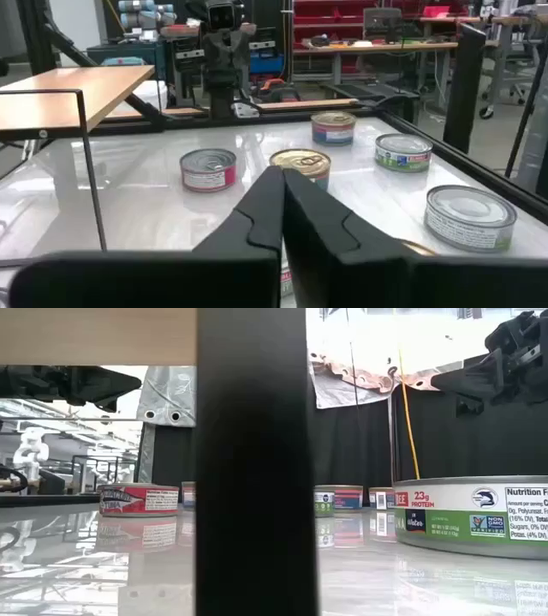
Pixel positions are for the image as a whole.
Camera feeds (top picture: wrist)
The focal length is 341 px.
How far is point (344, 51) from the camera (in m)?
3.108
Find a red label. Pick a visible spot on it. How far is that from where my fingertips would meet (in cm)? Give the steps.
Where the fingertips would meet: pixel (284, 179), depth ≈ 10.9 cm
Red label: pixel (207, 170), depth ≈ 48.2 cm
Ahead = object depth - fingertip depth = 48.2 - 10.9 = 37.3 cm
Right of the fingertips ≈ -7.3 cm
Down from the fingertips ≈ 5.0 cm
Straight-line distance = sqrt(ahead^2 + right^2 + down^2) = sqrt(37.3^2 + (-7.3)^2 + 5.0^2) = 38.3 cm
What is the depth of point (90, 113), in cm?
35.0
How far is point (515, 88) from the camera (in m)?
3.723
